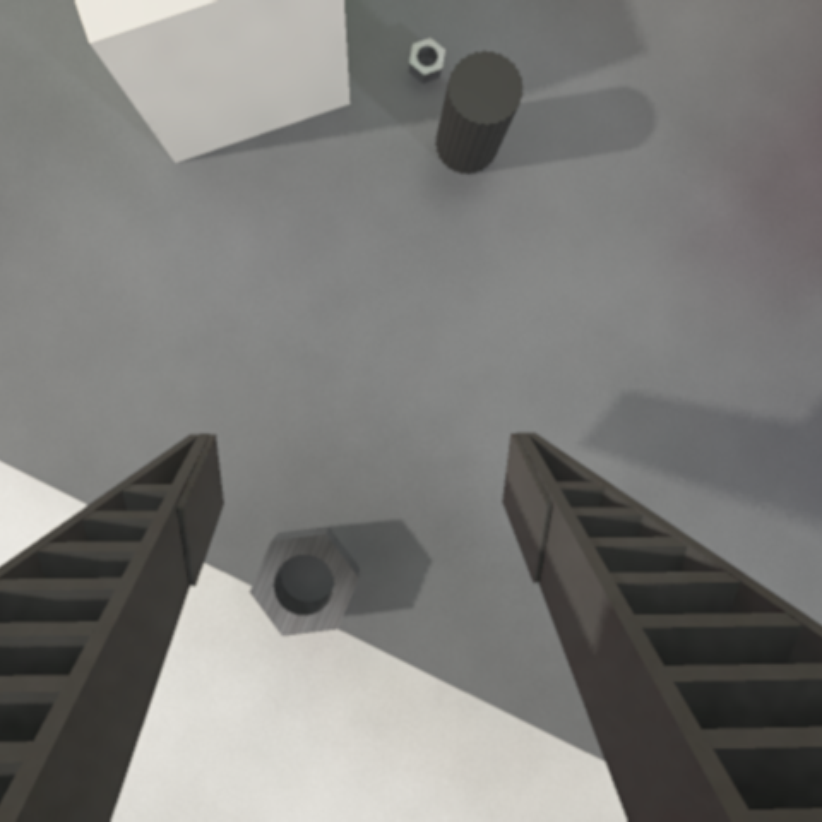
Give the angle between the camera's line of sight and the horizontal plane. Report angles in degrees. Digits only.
85
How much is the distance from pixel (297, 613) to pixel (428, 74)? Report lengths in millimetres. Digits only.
159
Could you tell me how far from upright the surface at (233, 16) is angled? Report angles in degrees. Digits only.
0
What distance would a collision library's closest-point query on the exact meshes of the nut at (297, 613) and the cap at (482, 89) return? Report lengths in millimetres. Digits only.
112
